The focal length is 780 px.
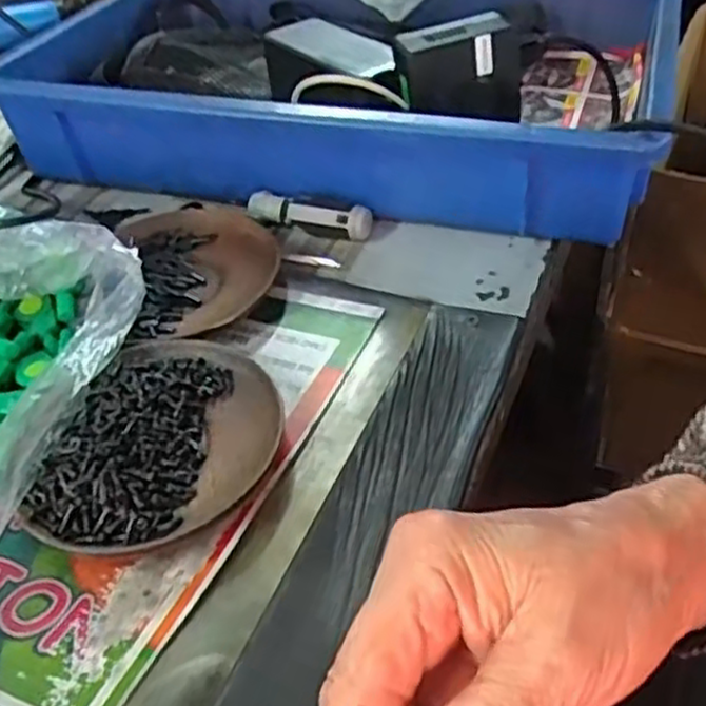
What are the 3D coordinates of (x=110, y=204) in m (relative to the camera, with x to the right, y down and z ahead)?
(-0.166, -0.102, 0.544)

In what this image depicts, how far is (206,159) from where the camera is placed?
0.50 metres

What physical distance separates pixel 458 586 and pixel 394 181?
1.007 ft

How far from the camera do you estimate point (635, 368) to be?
72.6 cm

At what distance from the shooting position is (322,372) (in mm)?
387

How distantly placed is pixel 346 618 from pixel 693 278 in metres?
0.48

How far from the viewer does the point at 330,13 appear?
68.7 cm

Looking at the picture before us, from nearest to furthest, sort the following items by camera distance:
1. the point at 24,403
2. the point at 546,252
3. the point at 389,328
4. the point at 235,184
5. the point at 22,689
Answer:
the point at 22,689
the point at 24,403
the point at 389,328
the point at 546,252
the point at 235,184

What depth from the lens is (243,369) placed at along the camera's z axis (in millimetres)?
371

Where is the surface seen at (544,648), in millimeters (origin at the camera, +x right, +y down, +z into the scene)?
(46, 71, 189)

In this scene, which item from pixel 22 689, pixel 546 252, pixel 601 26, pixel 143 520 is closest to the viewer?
pixel 22 689

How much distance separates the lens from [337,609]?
0.924ft

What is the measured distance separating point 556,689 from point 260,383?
20.6 centimetres

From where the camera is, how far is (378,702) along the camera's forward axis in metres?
0.19

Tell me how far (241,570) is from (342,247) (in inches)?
8.82

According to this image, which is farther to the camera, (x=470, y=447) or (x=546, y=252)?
(x=546, y=252)

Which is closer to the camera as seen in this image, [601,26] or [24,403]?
[24,403]

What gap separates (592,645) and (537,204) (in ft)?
0.96

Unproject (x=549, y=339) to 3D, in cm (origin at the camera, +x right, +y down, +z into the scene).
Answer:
(30.2, -2.0, 119.2)

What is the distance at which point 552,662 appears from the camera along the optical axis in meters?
0.19

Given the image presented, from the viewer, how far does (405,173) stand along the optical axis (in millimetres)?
452

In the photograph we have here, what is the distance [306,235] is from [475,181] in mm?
110

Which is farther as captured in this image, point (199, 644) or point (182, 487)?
point (182, 487)
